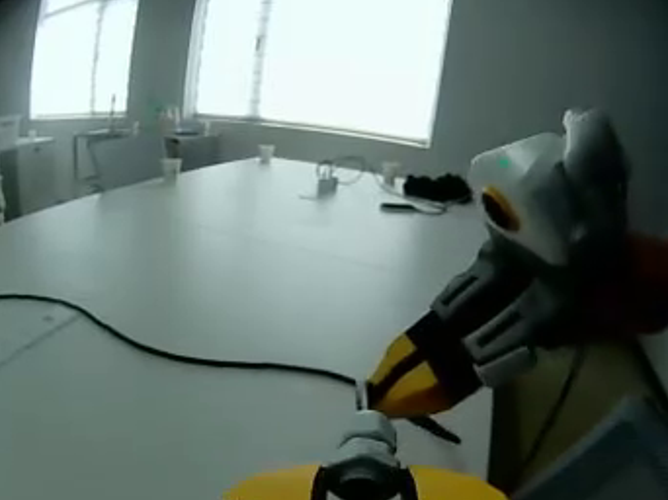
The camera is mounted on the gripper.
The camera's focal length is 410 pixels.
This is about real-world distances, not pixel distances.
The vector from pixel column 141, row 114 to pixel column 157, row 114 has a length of 20 cm.
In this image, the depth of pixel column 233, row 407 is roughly 41 cm.
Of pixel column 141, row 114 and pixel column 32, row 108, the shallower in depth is pixel column 141, row 114.
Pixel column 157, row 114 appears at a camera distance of 312 cm.
